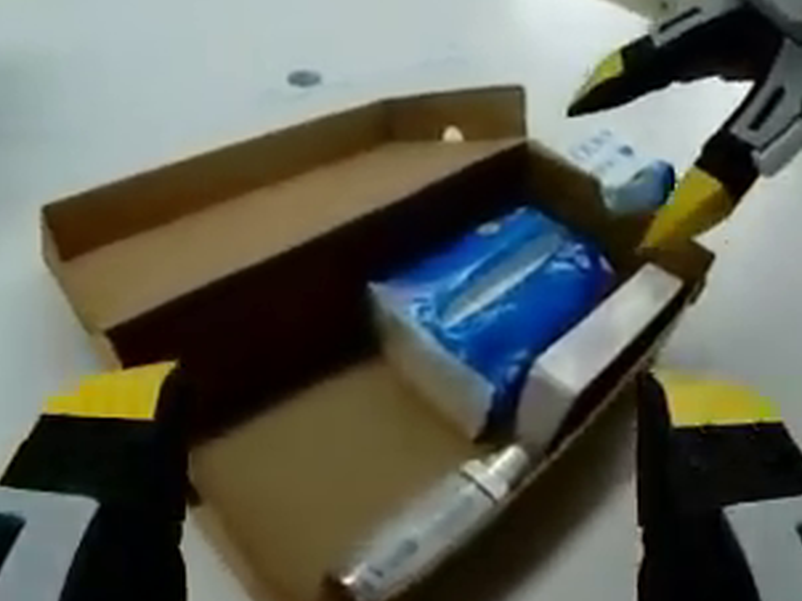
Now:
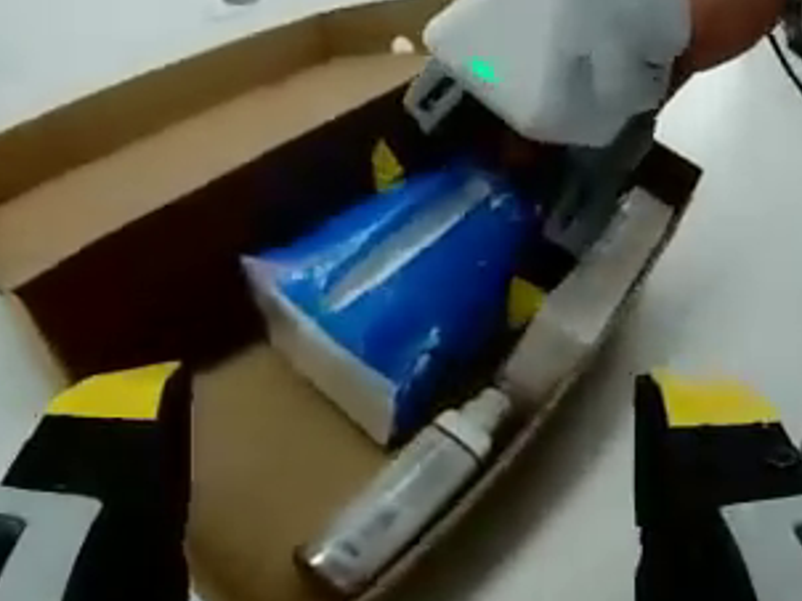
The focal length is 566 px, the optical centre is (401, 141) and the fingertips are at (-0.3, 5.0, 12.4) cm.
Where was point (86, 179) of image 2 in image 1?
[164, 238]
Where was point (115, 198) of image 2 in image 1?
[193, 256]
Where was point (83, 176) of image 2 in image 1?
[161, 235]
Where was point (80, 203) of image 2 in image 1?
[157, 258]
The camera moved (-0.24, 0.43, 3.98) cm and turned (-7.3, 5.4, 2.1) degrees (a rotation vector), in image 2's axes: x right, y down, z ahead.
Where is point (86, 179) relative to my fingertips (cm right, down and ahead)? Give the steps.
Match in image 1: (164, 238)
Lens distortion: too large to triangulate
Depth ≈ 29.5 cm
Right of the camera ≈ -18.5 cm
Down from the camera ≈ 2.2 cm
From the fingertips = (right, down, depth) - fingertips = (-18.5, 2.2, 29.5) - (-0.3, 5.0, 12.4) = (-18.2, -2.8, 17.1) cm
Would the fingertips close on that exact spot? no
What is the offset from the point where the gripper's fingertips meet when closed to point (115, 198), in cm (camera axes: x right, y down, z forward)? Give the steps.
Match in image 1: (193, 256)
Lens distortion: too large to triangulate
Depth ≈ 27.0 cm
Right of the camera ≈ -15.1 cm
Down from the camera ≈ 3.0 cm
From the fingertips = (right, down, depth) - fingertips = (-15.1, 3.0, 27.0) - (-0.3, 5.0, 12.4) = (-14.8, -2.0, 14.6) cm
Would the fingertips close on that exact spot? no
